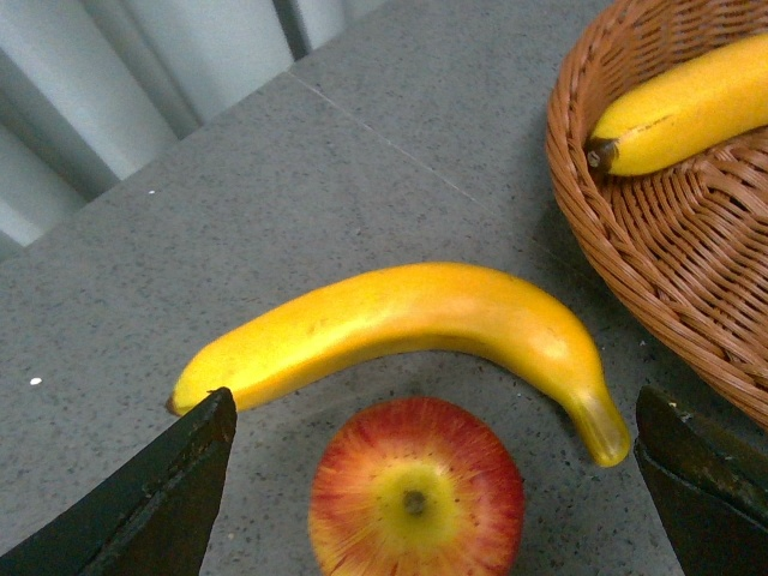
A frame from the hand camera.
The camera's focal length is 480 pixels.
Input: Compared with the banana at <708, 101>, is the apple basket at <673, 237> down or up in the picture?
Output: down
Input: Which way — left or right — should the gripper slide to avoid the banana?
Output: left
Input: Considering only the image, should the apple basket at <673, 237> be slid left or right to align with the gripper?
Output: left
